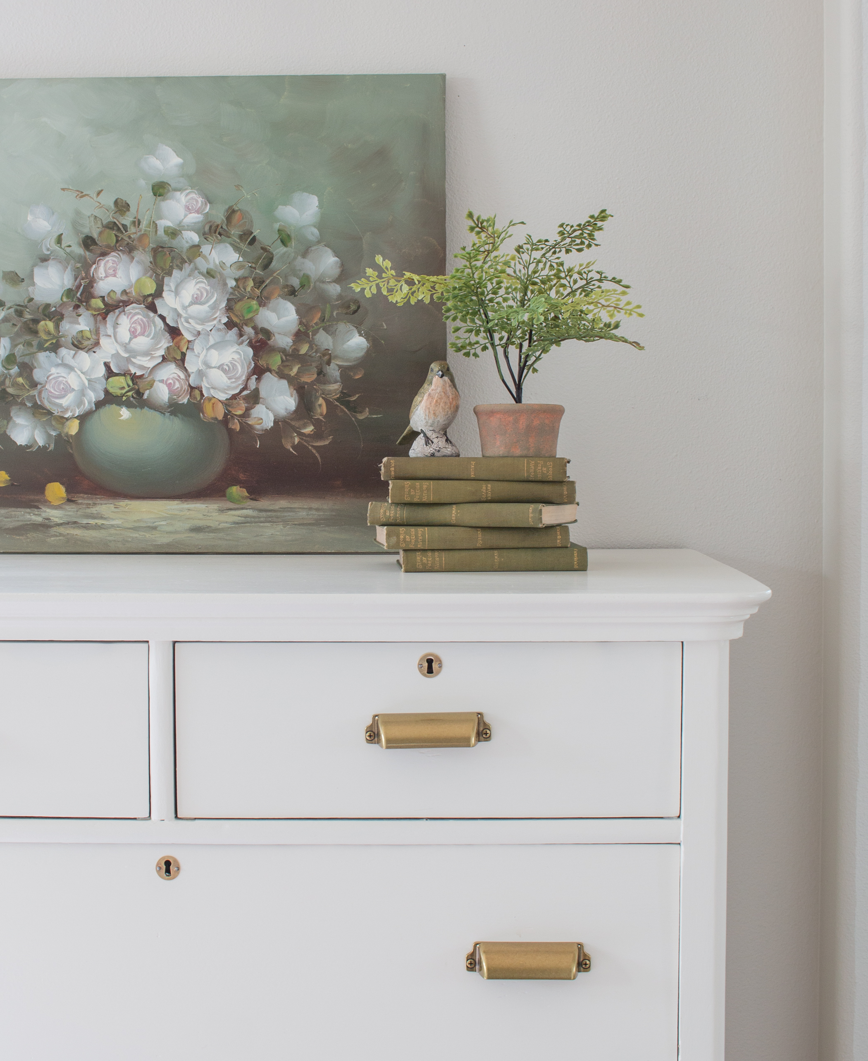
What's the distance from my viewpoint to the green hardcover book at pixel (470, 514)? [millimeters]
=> Looks like 920 mm.
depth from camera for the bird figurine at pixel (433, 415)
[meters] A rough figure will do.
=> The depth is 0.97 m.
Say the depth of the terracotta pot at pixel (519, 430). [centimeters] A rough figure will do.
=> 95 cm, roughly.
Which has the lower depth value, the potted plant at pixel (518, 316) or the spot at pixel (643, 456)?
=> Going with the potted plant at pixel (518, 316).
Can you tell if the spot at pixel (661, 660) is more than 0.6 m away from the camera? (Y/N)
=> Y.
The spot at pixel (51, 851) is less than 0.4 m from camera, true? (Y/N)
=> N.
